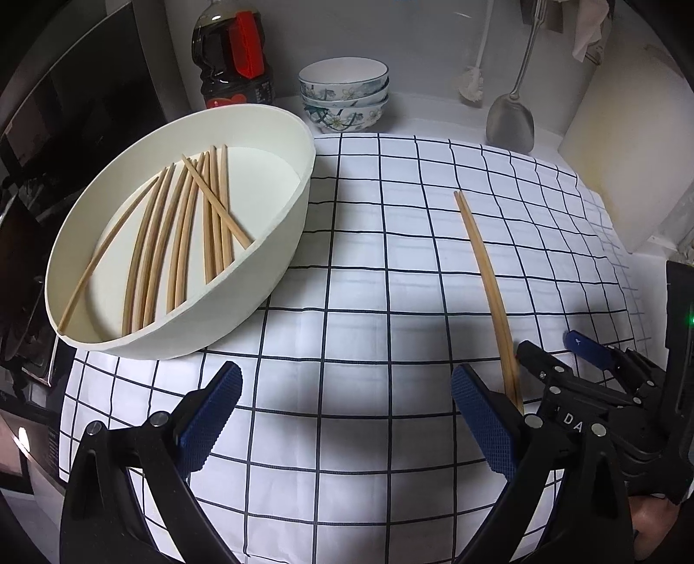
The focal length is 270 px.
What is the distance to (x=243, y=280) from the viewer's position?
136 millimetres

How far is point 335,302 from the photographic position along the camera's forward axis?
0.665 ft

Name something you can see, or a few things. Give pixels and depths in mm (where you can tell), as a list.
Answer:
- dark appliance [65,109]
- pale board [629,143]
- dark sauce bottle [232,57]
- brush [471,87]: 298 mm
- white oval container [286,217]: 143 mm
- metal spatula [512,117]: 272 mm

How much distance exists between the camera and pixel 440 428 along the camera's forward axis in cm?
15.7

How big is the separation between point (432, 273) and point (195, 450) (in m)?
0.206

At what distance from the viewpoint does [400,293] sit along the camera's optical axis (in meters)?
0.207

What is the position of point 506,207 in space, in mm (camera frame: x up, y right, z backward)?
(97, 187, -263)

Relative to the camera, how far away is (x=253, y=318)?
7.66 inches

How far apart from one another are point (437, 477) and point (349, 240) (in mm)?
202

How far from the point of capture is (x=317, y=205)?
25.2cm

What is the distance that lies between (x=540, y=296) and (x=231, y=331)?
275 mm

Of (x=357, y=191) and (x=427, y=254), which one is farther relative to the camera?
(x=357, y=191)

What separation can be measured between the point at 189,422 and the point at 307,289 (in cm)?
15.0

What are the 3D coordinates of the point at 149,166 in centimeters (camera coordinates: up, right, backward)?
(15.8, -25.3, -24.4)

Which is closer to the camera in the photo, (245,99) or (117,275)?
(117,275)

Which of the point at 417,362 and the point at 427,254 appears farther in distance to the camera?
the point at 427,254

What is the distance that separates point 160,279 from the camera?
0.607ft

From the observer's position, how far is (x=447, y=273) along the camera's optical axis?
21.8 centimetres
